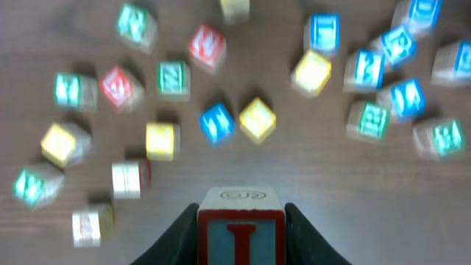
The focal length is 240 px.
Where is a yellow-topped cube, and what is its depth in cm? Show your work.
Pixel: (311, 73)
Opposite edges: (300, 91), (323, 57)
Apparent span = √((323 − 300)² + (91 − 57)²) = 41 px
Physical span ≈ 4.7 cm
Depth = focal length × physical span / apparent span = 240 × 4.7 / 41 = 27.5 cm
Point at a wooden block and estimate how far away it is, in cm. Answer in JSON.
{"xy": [92, 219], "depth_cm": 26.9}
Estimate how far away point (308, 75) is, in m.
0.25
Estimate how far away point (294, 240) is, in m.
0.07
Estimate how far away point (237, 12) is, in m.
0.27
